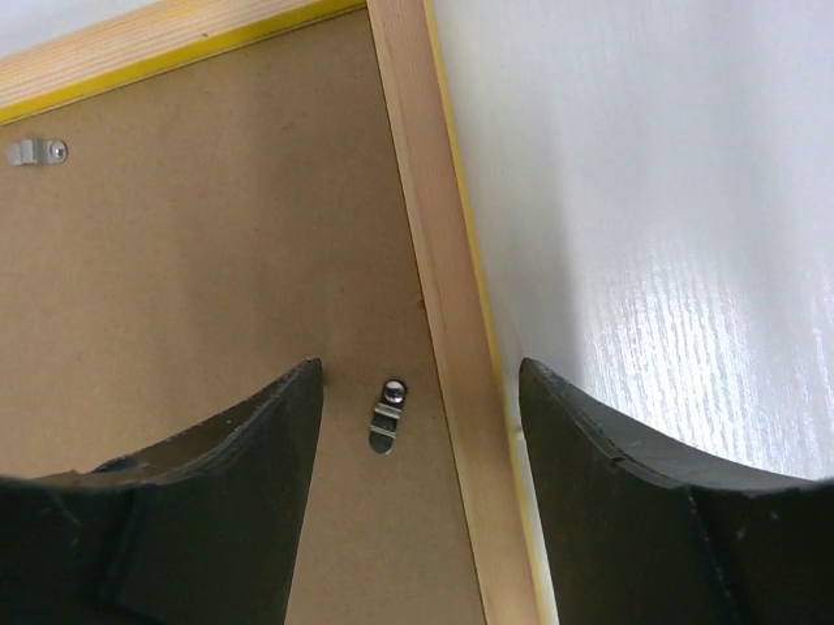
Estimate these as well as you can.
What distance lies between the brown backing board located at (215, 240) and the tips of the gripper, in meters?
About 0.087 m.

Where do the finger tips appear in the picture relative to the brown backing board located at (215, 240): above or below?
Below.

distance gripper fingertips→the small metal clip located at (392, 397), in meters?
About 0.020 m.

